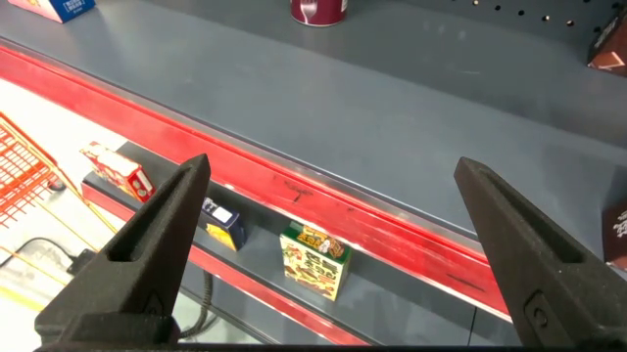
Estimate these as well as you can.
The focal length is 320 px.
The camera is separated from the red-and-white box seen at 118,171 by 0.631 m.
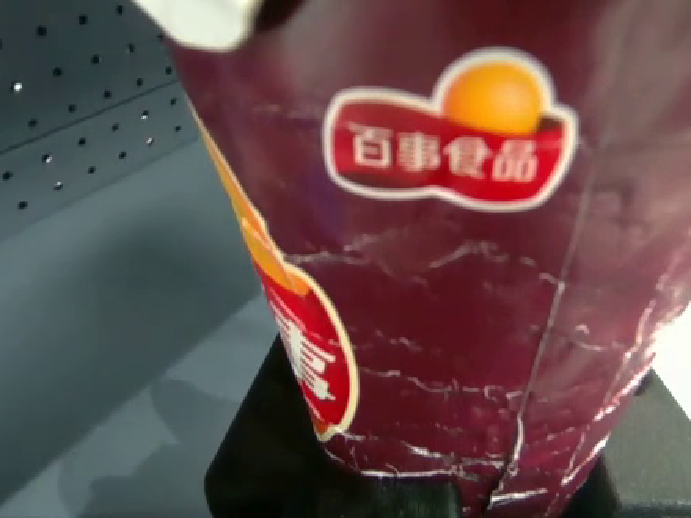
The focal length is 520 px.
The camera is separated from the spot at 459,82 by 0.034 m.
